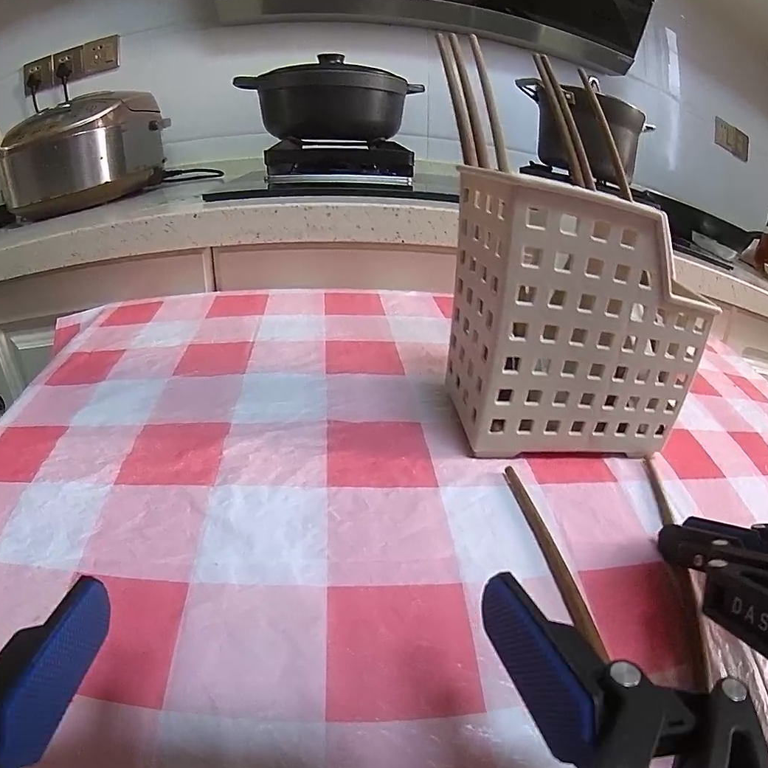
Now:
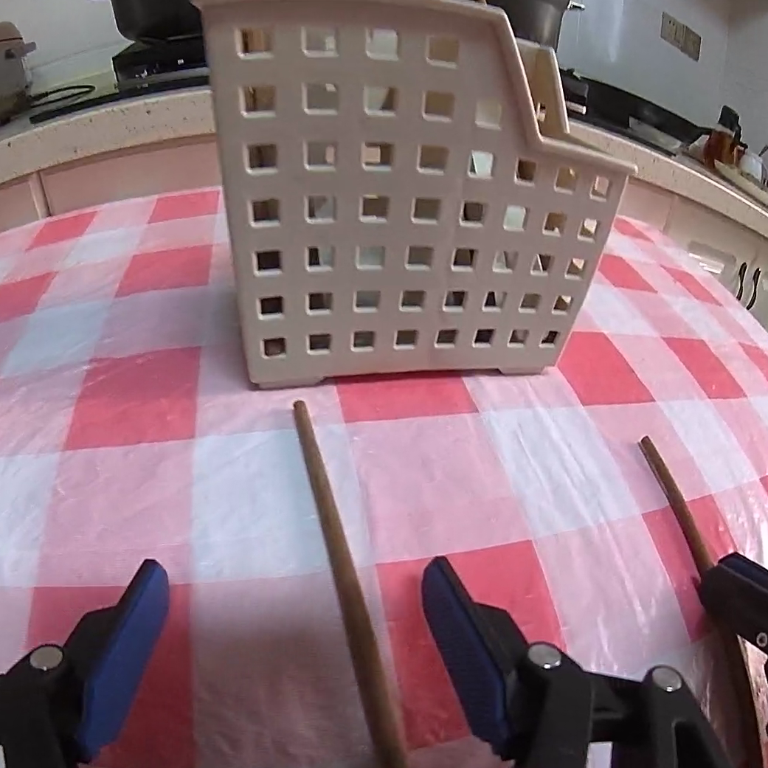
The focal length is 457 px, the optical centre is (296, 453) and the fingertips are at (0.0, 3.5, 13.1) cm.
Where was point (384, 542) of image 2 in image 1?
[579, 559]
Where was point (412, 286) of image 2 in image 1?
[588, 390]
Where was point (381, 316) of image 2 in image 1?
[566, 410]
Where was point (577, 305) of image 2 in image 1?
[679, 406]
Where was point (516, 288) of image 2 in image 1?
[645, 394]
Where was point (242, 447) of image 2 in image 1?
[475, 496]
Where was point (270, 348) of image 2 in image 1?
[494, 426]
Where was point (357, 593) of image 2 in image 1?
[575, 589]
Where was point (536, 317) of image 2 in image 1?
[654, 415]
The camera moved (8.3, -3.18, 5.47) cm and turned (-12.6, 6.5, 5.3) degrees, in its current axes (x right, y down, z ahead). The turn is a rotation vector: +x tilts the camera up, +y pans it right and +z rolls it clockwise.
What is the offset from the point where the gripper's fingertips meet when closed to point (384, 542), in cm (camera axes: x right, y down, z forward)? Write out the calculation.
Match in image 1: (579, 559)
Lens distortion: too large to triangulate
Depth ≈ 14.0 cm
Right of the camera = (x - centre x) * depth / focal length = (384 - 296) * 14.0 / 457 = 2.7 cm
Down from the camera = (y - centre y) * depth / focal length = (542 - 453) * 14.0 / 457 = 2.7 cm
Offset = (right, down, depth) - fingertips = (2.7, 2.7, 14.0) - (0.0, 3.5, 13.1) = (2.7, -0.8, 0.9) cm
Would the fingertips close on that exact spot? maybe
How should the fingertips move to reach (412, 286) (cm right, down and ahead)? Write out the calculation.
Match in image 1: (588, 390)
Lens distortion: too large to triangulate
Depth ≈ 14.8 cm
Right of the camera ≈ 4.1 cm
Down from the camera ≈ -5.8 cm
Offset = (right, down, depth) - fingertips = (4.1, -5.8, 14.8) - (0.0, 3.5, 13.1) = (4.1, -9.3, 1.7) cm
Would the fingertips close on that exact spot? no
